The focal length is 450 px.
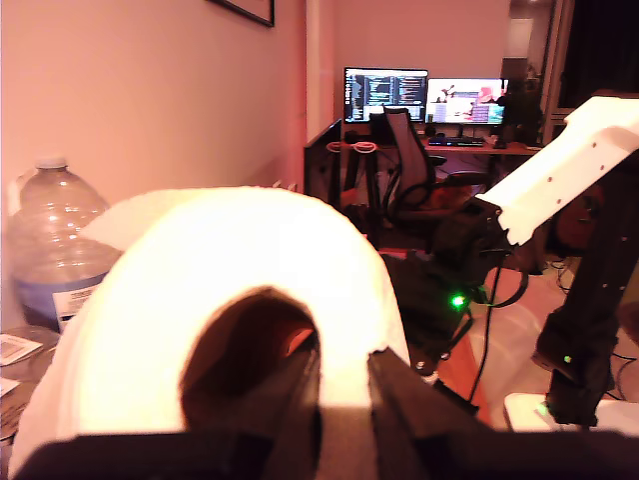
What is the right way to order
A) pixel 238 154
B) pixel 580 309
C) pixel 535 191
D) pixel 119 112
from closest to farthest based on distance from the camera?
pixel 535 191, pixel 580 309, pixel 119 112, pixel 238 154

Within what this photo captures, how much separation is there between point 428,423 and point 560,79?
3.208 meters

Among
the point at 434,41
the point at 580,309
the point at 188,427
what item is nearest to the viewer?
the point at 188,427

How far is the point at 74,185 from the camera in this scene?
2.151 feet

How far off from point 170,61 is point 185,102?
104mm

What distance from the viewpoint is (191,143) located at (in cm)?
116.2

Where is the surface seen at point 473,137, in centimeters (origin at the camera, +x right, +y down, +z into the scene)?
(88.7, -64.9, 272.9)

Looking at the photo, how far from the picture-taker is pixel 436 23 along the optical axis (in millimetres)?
2553

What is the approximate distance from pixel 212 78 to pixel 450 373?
3.240ft

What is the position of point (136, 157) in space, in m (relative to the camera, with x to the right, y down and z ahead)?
(-0.392, -0.181, 0.935)

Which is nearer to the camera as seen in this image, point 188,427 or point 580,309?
point 188,427

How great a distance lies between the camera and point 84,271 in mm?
669

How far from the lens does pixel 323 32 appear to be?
226.6 centimetres

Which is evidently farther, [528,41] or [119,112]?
[528,41]

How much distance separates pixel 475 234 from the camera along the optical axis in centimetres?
46.1

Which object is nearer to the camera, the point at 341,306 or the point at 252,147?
the point at 341,306

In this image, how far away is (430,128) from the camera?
271.9cm

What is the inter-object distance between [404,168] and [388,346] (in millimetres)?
2144

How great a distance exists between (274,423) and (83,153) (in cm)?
83.4

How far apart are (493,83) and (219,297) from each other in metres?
2.858

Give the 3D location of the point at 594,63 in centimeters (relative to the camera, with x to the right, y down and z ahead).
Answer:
(161.5, -109.4, 272.8)

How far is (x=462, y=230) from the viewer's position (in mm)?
467

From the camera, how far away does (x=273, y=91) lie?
178.6cm
